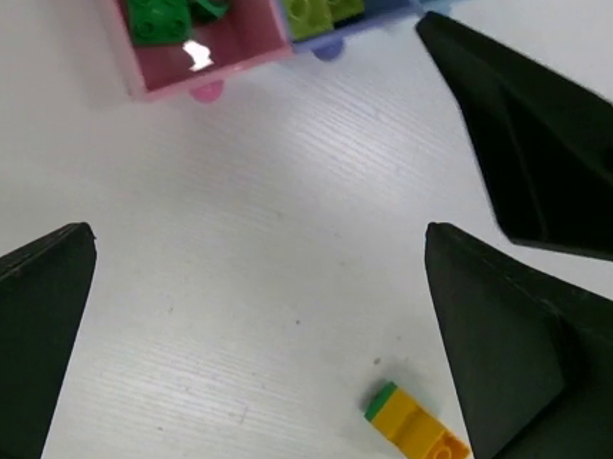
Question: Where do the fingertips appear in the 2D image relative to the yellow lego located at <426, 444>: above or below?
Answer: Above.

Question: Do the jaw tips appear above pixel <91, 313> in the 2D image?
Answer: Yes.

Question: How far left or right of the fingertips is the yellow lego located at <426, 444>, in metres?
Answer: 0.102 metres to the right.

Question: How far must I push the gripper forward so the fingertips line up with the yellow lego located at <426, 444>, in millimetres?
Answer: Around 8 millimetres.

